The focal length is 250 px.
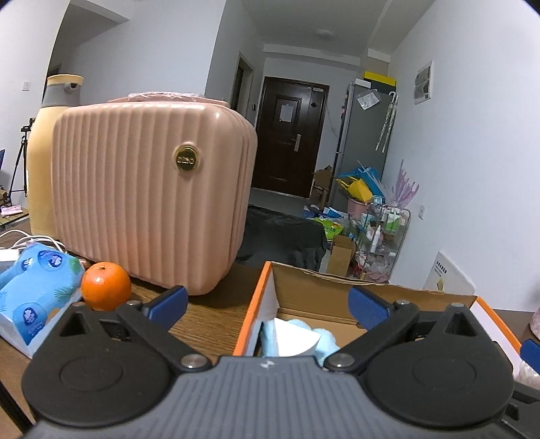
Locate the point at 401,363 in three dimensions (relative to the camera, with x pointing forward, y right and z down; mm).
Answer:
(53, 35, 37)

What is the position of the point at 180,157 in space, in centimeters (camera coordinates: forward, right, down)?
(24.1, -9.1, -7.0)

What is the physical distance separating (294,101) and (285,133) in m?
0.62

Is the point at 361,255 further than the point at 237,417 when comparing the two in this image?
Yes

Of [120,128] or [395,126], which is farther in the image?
[395,126]

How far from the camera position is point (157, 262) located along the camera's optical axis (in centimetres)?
28.6

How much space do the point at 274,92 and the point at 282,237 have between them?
3.93 meters

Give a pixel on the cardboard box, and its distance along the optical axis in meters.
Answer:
(317,297), 0.305 meters

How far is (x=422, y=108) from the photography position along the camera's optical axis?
1637 mm

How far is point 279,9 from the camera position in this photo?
2341mm

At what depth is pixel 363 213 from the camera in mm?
2233

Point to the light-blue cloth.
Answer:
[324,341]

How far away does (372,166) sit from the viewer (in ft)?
8.61

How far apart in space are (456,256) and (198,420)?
4.487 feet

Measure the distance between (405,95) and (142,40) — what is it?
300.0cm

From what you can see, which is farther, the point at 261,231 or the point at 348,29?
the point at 348,29

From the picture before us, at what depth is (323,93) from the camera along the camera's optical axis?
13.159ft

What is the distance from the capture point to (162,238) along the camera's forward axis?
27.4cm

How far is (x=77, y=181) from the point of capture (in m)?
0.27
